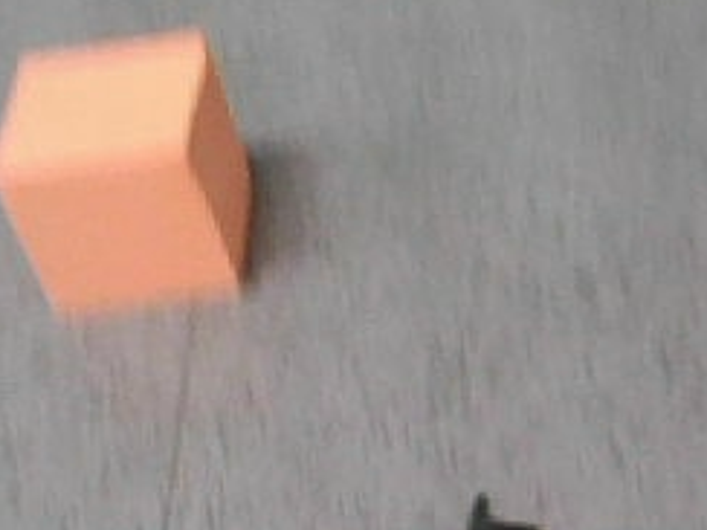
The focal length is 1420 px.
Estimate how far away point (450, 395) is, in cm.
41.0
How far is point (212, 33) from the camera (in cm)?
57.1
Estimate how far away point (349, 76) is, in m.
0.535
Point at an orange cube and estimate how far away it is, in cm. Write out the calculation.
Position in the image: (120, 169)
Edge pixels: (100, 45), (140, 303)
Apparent size = sqrt((140 - 100)^2 + (303 - 45)^2) = 261 px
True size ≈ 8.4 cm
Distance = focal length * true size / apparent size = 1420 * 8.4 / 261 = 45.7 cm
